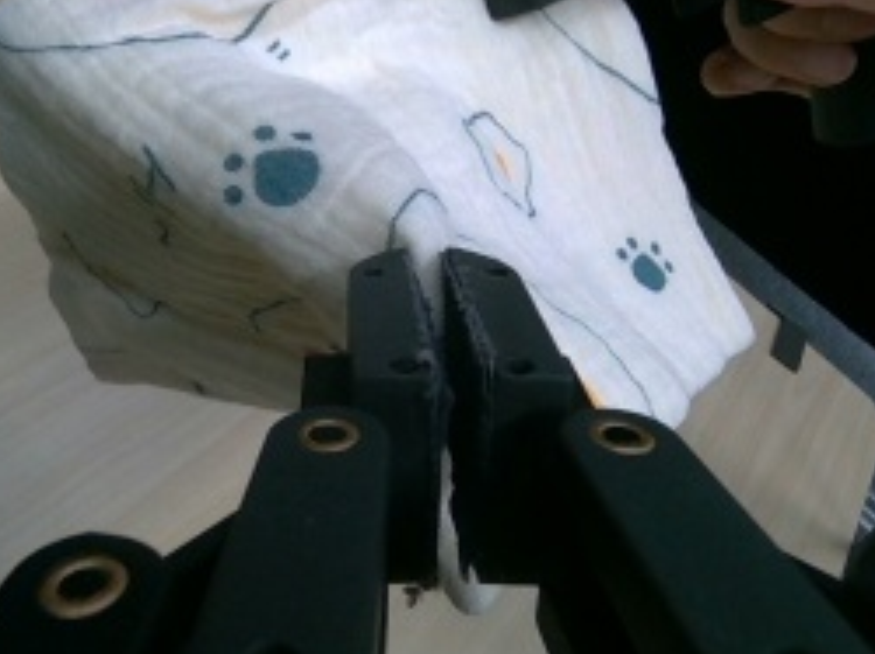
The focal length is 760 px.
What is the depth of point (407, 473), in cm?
7.8
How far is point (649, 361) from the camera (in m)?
0.170
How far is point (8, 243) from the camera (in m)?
0.368
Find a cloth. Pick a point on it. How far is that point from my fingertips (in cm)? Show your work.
Where the fingertips would meet: at (425, 316), depth ~ 11.4 cm
Cloth: at (274, 113), depth ~ 12.2 cm
Ahead = object depth - fingertip depth = 12.2 - 11.4 = 0.8 cm
Right of the fingertips ~ -2.3 cm
Down from the fingertips ~ -3.2 cm
Straight-line distance = sqrt(ahead**2 + right**2 + down**2) = sqrt(0.8**2 + (-2.3)**2 + (-3.2)**2) = 4.0 cm
